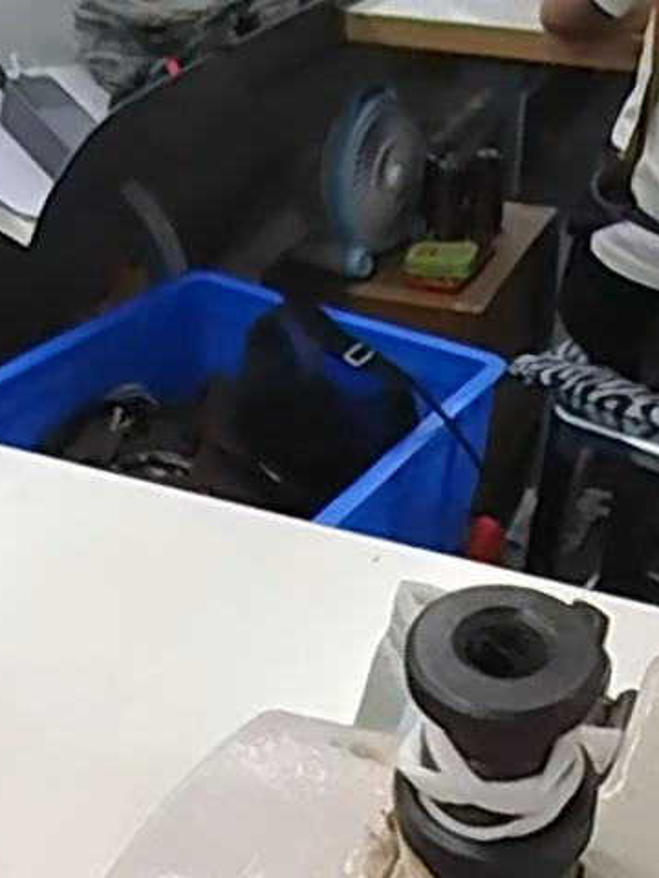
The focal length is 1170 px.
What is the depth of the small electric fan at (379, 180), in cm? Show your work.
Endpoints: (381, 83), (363, 278)
Physical size ~ 27.2 cm
Apparent size = sqrt((381 - 363)**2 + (278 - 83)**2) = 196 px
Distance = focal length * physical size / apparent size = 1170 * 27.2 / 196 = 162.4 cm
